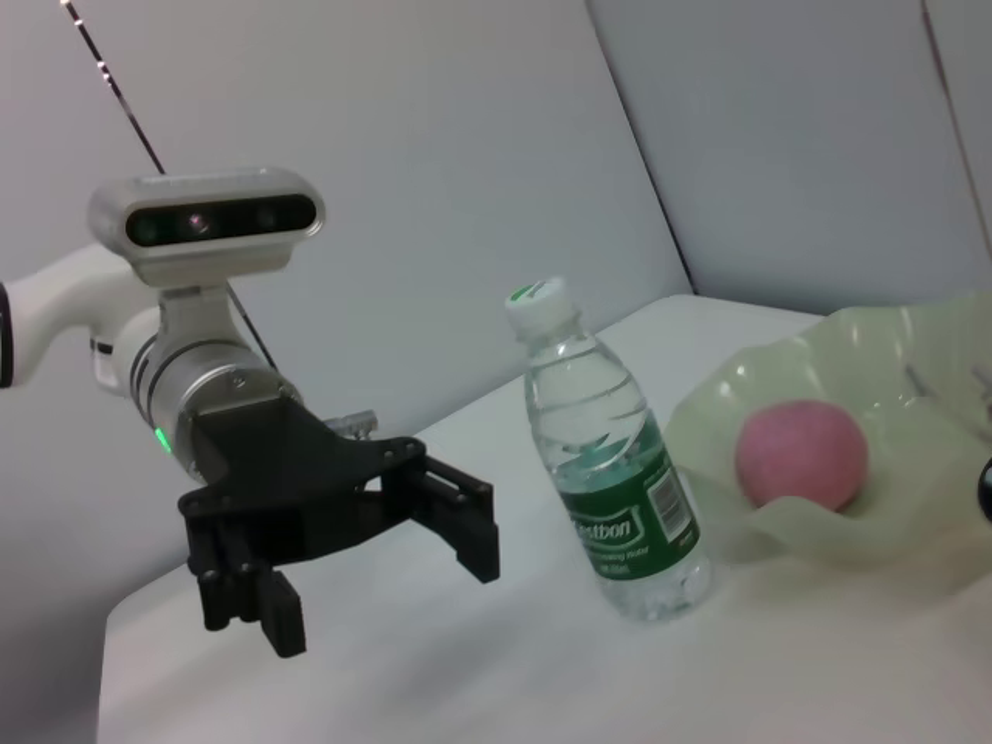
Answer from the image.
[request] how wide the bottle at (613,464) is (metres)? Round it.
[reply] Approximately 0.06 m
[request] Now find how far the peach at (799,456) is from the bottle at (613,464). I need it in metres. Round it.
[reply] Approximately 0.10 m
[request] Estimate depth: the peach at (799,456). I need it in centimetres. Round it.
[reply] Approximately 47 cm
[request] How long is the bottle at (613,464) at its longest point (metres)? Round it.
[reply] Approximately 0.18 m
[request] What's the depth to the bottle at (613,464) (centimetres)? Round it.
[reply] Approximately 44 cm
